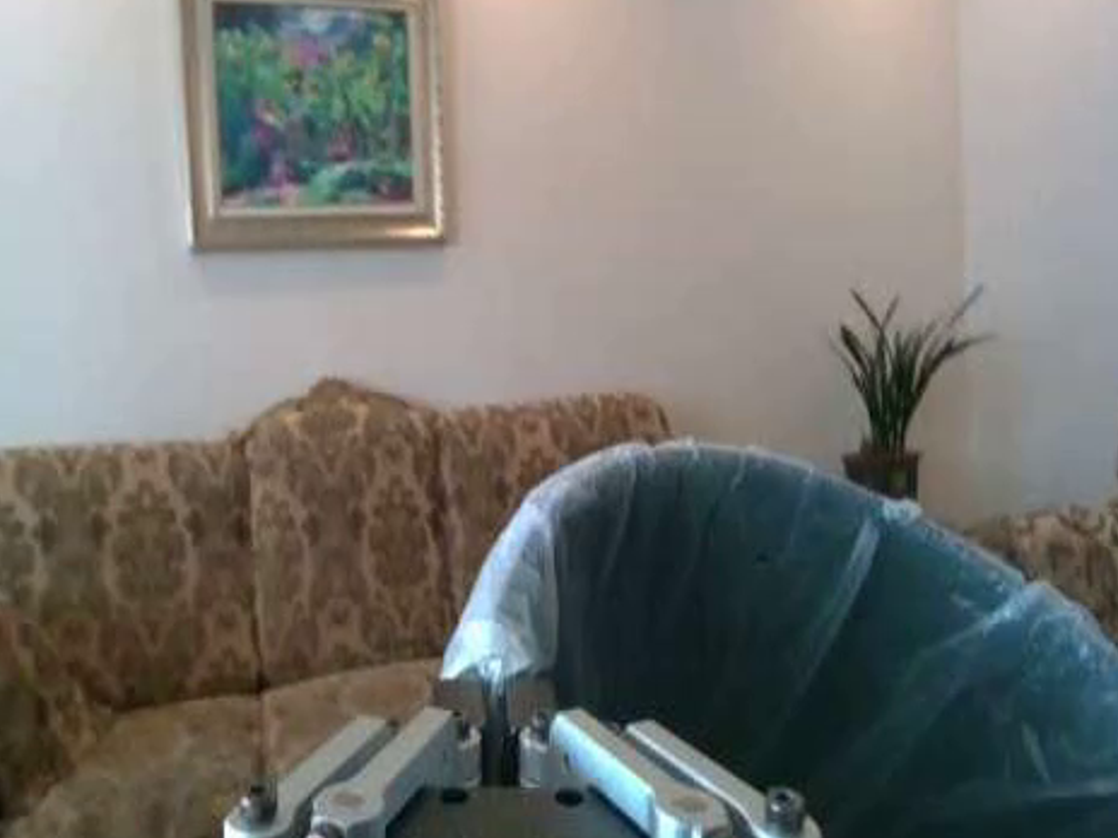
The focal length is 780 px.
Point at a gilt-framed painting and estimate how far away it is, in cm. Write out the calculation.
Position in the image: (312, 58)
Edge pixels: (186, 103), (436, 94)
Span in pixels = √((436 − 186)² + (103 − 94)²) = 250 px
Real span ≈ 77.3 cm
Depth = focal length × real span ÷ span in pixels = 780 × 77.3 ÷ 250 = 241.2 cm
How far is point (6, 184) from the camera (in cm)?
220.4
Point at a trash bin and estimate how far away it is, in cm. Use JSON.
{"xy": [1008, 786], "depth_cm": 26.1}
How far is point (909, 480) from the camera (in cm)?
271.2
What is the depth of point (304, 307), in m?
2.451
